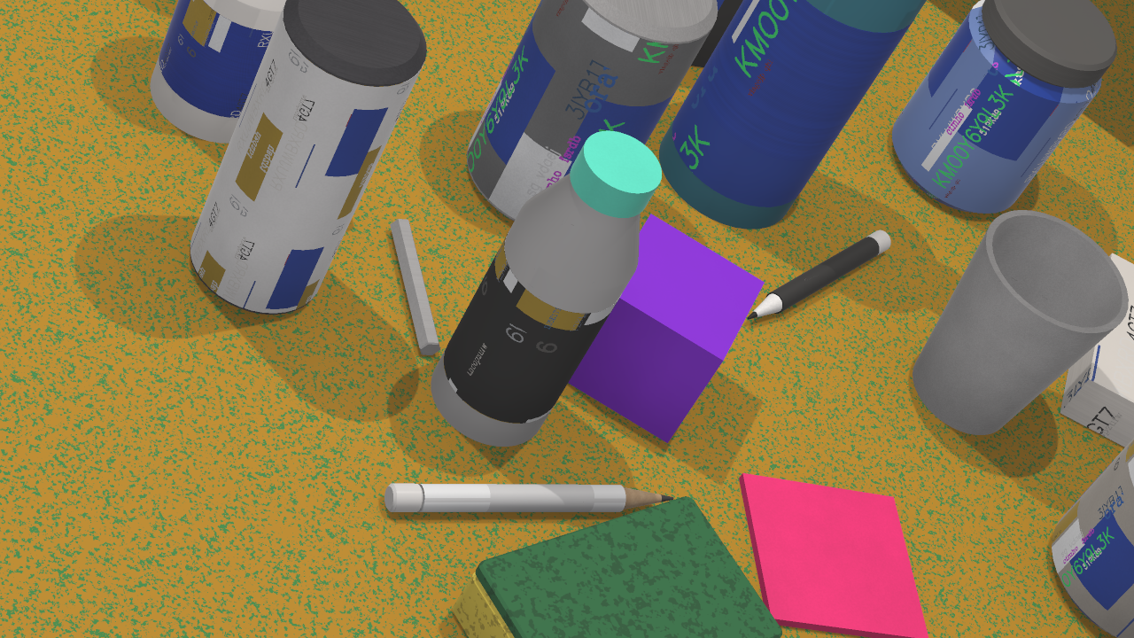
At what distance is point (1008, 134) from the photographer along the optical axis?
106.0cm

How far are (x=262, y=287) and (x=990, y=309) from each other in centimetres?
30.0

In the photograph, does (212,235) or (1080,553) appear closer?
(212,235)

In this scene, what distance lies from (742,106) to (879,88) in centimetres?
17.6

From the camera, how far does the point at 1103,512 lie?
93.3cm

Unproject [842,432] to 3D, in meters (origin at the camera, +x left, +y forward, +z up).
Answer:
(-0.116, 0.971, -0.048)

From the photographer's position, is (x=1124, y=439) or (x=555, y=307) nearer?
(x=555, y=307)

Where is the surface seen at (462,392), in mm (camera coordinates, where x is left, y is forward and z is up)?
(40, 878, -28)

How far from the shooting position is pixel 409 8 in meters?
1.044

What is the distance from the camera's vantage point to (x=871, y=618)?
0.903m

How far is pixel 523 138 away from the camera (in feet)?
3.109

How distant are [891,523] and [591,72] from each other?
0.724ft

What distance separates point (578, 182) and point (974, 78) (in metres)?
0.310

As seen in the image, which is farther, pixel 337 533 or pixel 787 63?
pixel 787 63

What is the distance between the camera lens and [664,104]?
0.939 m

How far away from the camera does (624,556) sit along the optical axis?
0.839 meters

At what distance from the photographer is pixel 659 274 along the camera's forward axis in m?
0.910
